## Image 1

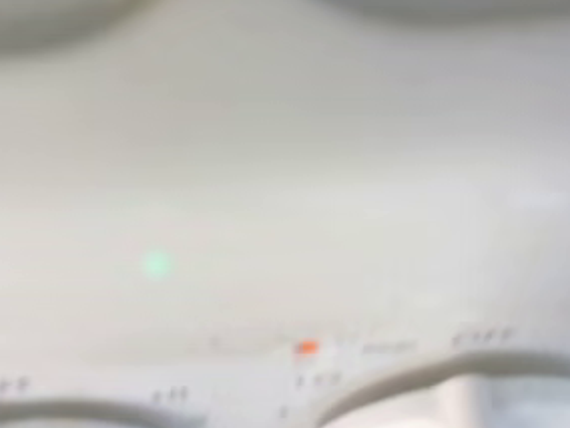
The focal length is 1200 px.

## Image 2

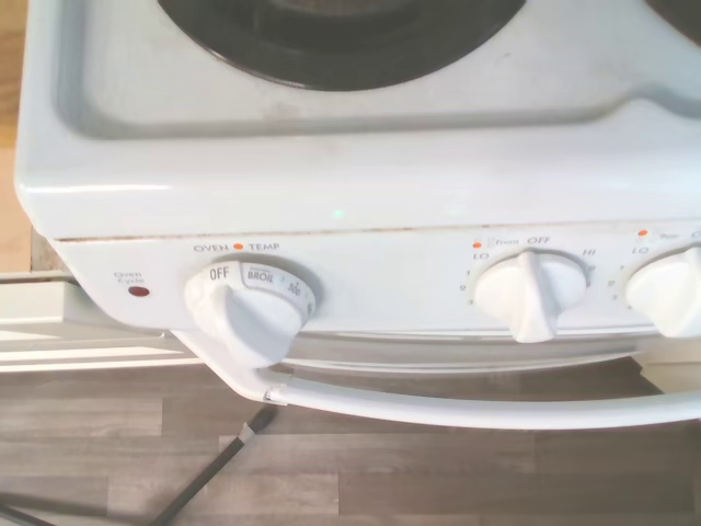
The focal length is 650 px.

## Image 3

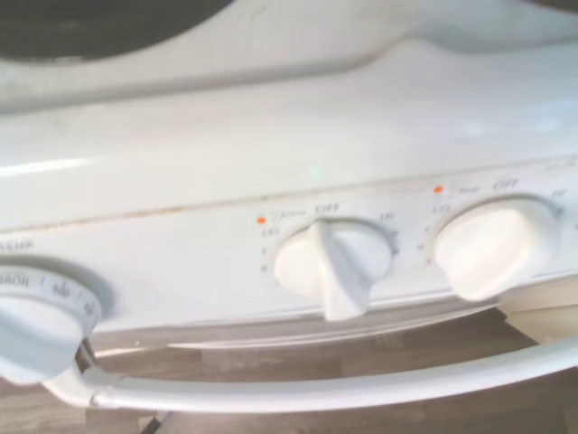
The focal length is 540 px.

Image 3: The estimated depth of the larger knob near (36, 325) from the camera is 218 millimetres.
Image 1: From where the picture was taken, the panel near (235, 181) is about 142 millimetres away.
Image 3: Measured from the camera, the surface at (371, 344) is 1112 millimetres away.
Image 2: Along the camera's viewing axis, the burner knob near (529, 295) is 287 millimetres out.
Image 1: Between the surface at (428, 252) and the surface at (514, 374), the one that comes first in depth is the surface at (428, 252).
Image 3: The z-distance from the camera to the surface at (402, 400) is 309 millimetres.
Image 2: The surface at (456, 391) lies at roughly 1201 millimetres from the camera.
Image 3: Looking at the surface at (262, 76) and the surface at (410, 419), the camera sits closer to the surface at (262, 76).
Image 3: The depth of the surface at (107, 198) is 195 millimetres.
